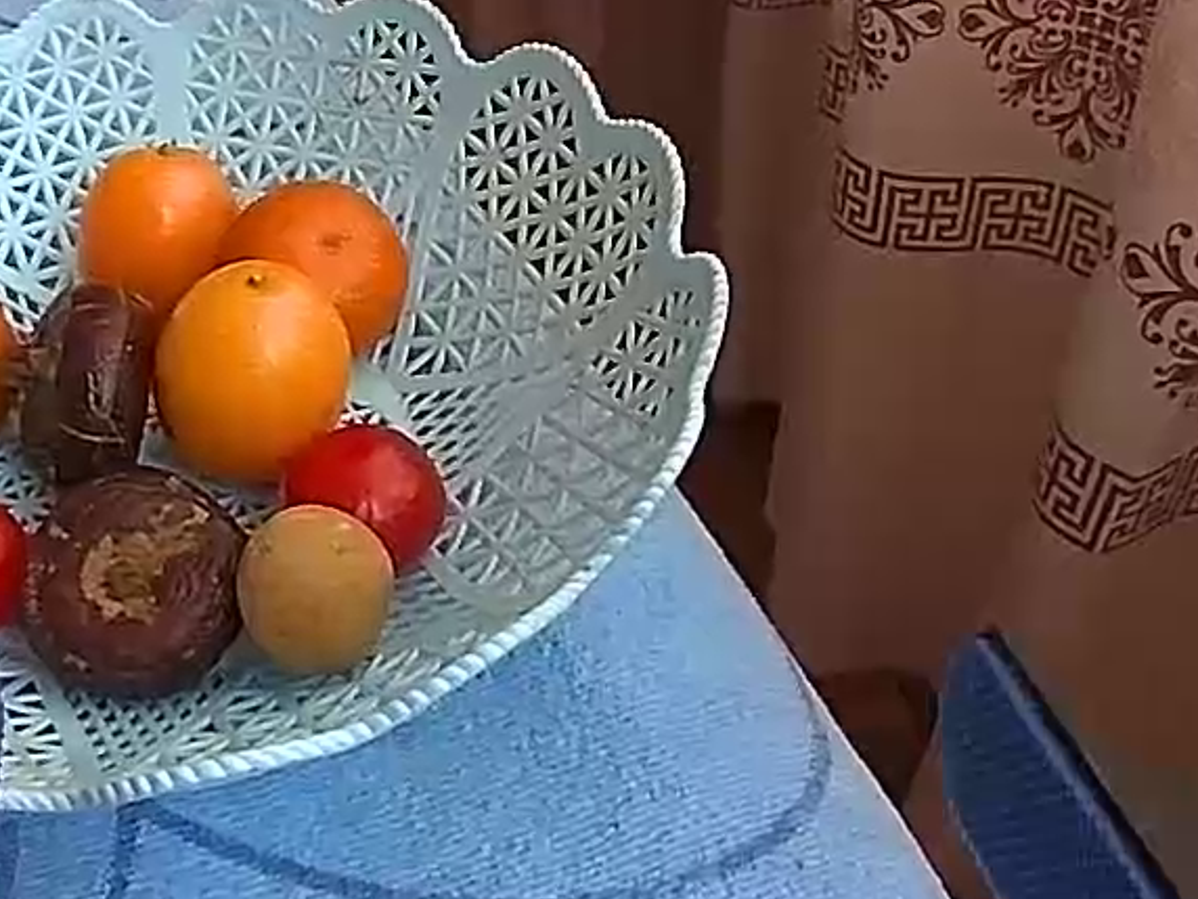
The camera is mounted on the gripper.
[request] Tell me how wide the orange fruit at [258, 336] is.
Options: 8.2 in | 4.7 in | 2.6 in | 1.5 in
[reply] 1.5 in
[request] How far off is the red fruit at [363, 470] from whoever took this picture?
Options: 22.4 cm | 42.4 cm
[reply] 22.4 cm
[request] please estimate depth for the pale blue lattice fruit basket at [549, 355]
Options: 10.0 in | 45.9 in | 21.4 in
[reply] 10.0 in
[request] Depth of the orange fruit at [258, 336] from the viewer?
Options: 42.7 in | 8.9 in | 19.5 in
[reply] 8.9 in
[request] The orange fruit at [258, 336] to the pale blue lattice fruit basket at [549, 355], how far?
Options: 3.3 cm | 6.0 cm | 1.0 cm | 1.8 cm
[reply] 6.0 cm
